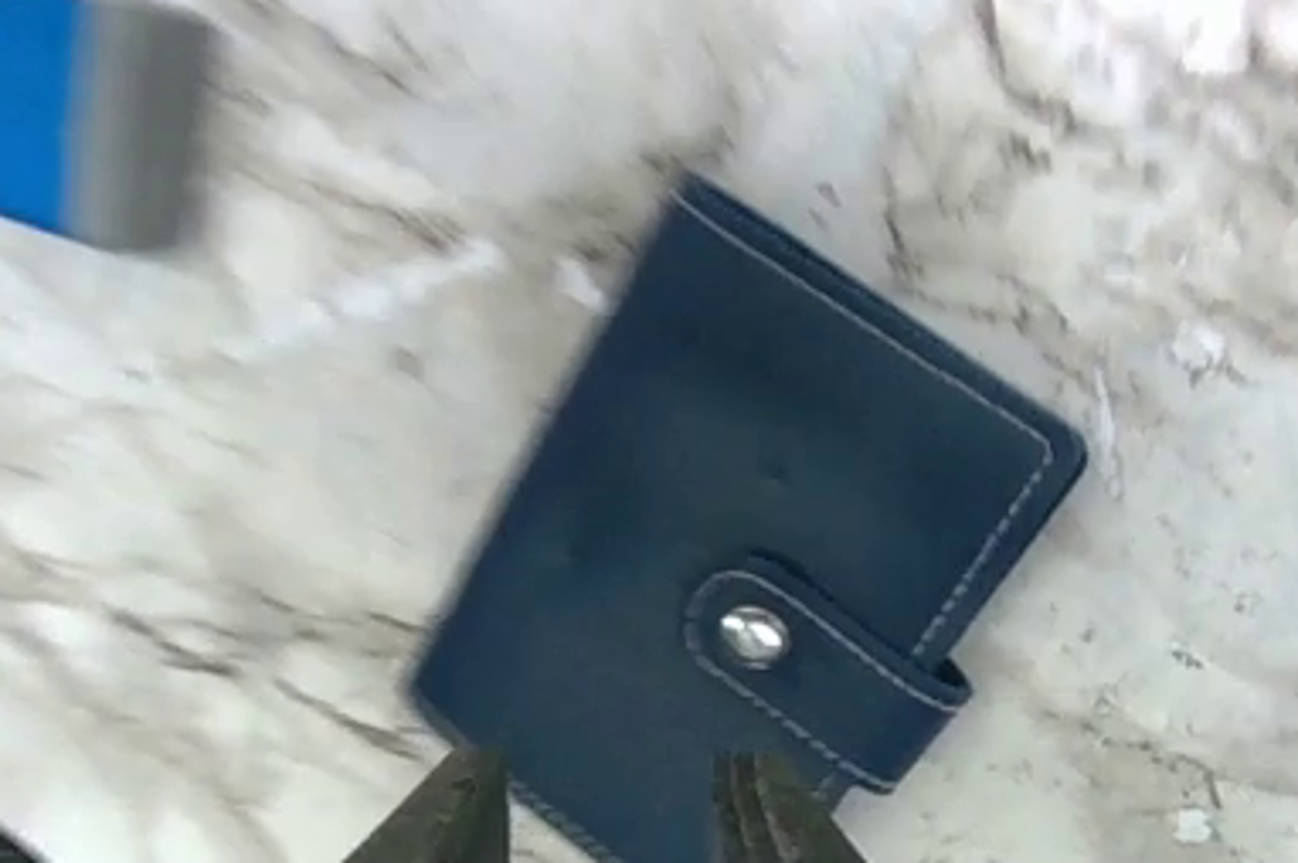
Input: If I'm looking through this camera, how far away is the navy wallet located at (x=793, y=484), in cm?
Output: 22 cm or so.
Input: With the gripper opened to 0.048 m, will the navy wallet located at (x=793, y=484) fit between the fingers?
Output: no
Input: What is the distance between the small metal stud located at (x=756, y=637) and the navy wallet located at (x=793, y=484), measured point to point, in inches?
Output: The distance is about 1 in.
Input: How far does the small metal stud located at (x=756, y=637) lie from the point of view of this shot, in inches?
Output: The depth is 9 in.
